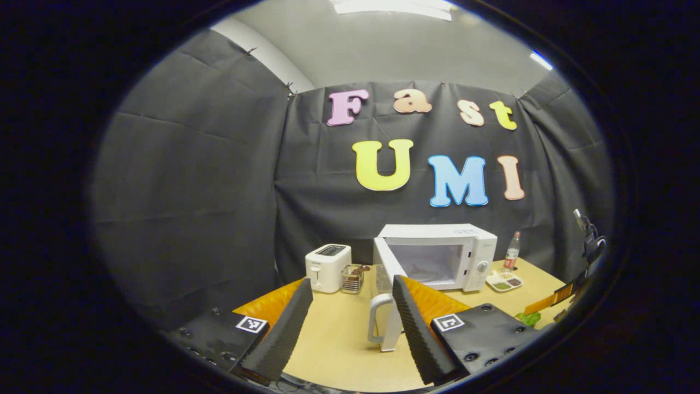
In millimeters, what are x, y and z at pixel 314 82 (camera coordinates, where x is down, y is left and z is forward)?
(-2366, 655, 2364)

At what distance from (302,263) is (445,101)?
1552 millimetres

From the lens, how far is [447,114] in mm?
877

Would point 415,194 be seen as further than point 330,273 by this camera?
Yes

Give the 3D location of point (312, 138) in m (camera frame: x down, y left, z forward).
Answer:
(-0.465, 0.257, 1.056)

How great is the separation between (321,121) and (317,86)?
2.289 metres

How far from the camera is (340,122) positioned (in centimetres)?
105.9

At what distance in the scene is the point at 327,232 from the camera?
986 mm

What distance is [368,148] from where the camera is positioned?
0.984 metres

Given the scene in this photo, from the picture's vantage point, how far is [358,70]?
2011 millimetres

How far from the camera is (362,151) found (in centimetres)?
98.8

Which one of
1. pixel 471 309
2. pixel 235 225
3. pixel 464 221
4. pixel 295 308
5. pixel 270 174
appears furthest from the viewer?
pixel 270 174

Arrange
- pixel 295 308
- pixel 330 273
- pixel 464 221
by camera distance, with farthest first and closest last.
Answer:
pixel 464 221 → pixel 330 273 → pixel 295 308

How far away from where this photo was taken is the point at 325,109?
1.070 metres

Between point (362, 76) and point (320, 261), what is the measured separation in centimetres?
297.3

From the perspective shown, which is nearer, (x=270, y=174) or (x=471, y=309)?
(x=471, y=309)

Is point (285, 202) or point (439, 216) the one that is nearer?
point (439, 216)

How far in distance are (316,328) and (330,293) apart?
0.230m

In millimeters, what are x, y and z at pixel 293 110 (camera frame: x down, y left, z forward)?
(-762, 432, 1094)

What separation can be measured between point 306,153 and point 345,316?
3.275 feet

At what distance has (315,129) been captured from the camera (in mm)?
1064

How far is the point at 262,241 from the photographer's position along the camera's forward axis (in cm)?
88.5

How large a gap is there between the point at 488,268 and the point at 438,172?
0.633 meters
